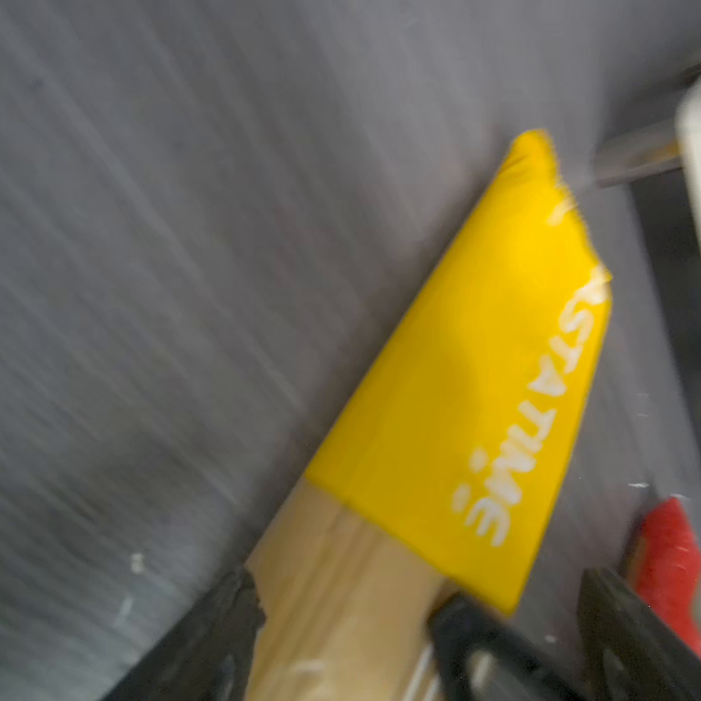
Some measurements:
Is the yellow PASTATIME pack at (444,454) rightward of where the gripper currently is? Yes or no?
yes

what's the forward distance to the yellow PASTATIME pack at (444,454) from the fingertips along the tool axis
1.7 inches more.

